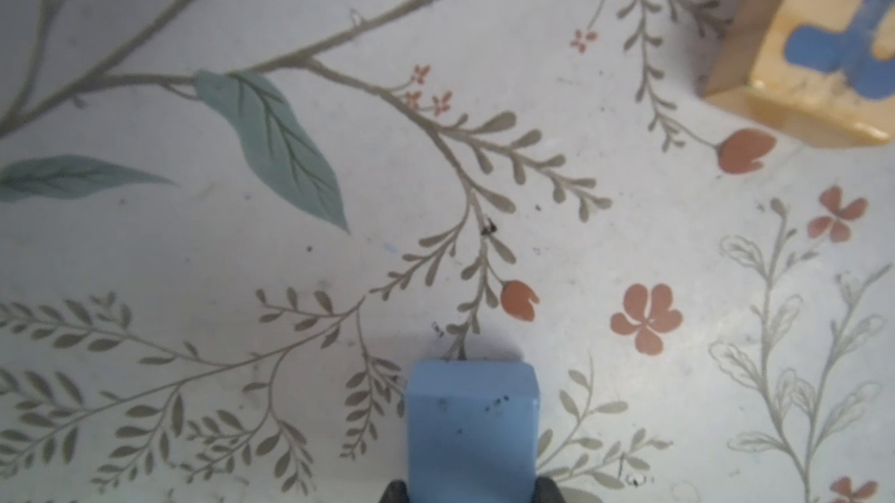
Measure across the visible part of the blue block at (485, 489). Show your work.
Real span: about 2.8 cm
Opposite edges: (409, 488), (533, 491)
Apparent span = sqrt((533 - 409)^2 + (491 - 488)^2) = 124 px
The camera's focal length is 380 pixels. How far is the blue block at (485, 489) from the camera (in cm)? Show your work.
Distance from the camera = focal length * real span / apparent span = 380 * 2.8 / 124 = 8.6 cm
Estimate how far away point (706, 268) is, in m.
0.09
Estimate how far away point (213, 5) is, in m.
0.08
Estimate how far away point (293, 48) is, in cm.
7.8
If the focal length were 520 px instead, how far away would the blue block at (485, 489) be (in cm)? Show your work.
Distance from the camera = focal length * real span / apparent span = 520 * 2.8 / 124 = 11.7 cm
